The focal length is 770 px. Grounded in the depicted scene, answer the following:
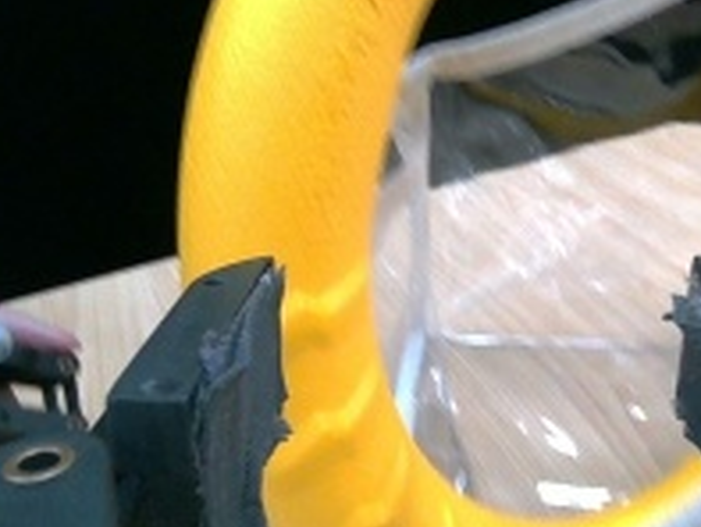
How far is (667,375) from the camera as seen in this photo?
35.6 cm

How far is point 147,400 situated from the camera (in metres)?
0.072

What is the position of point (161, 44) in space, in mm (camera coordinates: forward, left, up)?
(1085, 256, 300)

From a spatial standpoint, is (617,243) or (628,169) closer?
(617,243)

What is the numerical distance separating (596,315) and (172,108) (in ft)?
2.830

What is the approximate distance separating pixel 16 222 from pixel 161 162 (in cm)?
22.2

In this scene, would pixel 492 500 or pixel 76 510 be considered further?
pixel 492 500

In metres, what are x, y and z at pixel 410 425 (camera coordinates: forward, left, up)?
(0.347, -0.028, -0.073)

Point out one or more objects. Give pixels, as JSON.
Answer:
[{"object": "yellow ring", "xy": [375, 432]}]

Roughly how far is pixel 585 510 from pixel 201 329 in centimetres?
25.3

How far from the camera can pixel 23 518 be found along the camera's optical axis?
63 millimetres

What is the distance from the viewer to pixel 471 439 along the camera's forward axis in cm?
33.5

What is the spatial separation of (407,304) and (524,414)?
0.100 meters

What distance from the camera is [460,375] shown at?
0.373 meters

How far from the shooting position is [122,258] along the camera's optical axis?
1.222 metres

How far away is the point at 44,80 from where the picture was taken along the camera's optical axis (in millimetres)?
1059

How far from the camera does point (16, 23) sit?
101.4cm

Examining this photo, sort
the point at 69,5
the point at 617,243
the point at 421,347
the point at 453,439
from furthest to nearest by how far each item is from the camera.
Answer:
the point at 69,5
the point at 617,243
the point at 421,347
the point at 453,439
